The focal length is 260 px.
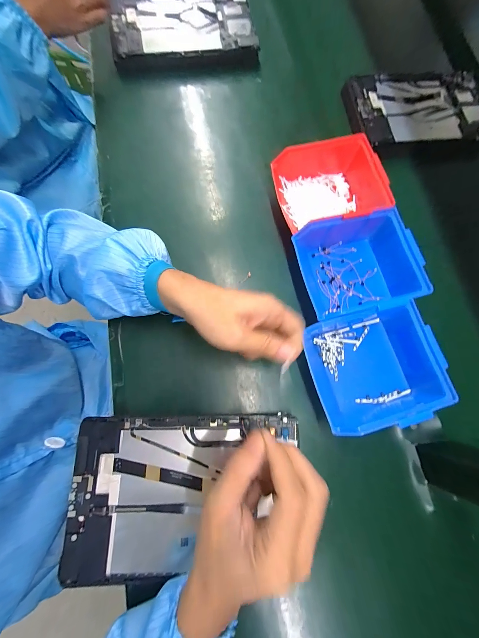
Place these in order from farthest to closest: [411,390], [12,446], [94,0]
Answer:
[94,0]
[411,390]
[12,446]

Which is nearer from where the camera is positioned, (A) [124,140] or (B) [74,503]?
(B) [74,503]

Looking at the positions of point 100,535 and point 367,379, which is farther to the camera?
point 367,379

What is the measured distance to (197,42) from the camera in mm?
439

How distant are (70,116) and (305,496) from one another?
2.609 feet

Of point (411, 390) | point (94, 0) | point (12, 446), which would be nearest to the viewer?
point (12, 446)

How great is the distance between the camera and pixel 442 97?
1.469 feet

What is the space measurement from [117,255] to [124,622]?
13.40 inches

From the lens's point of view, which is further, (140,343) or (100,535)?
(140,343)

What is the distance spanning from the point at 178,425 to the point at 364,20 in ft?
4.84

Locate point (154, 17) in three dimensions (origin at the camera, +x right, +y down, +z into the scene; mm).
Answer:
(-146, -519, 442)

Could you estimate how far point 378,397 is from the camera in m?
0.33

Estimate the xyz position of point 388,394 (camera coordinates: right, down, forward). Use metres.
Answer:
(0.192, 0.098, 0.331)

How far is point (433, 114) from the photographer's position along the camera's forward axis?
449mm

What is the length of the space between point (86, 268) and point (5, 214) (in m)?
0.11

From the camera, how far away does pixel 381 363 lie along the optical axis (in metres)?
0.34

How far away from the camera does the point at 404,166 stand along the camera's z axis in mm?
449

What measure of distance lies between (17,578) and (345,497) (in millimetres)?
875

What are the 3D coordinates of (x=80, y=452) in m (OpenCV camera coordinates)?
(-0.170, 0.142, 0.273)

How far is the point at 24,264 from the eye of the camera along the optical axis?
10.88 inches

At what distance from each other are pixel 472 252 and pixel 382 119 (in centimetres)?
29.8

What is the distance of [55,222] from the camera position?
30.9 cm

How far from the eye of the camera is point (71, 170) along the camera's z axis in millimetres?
567
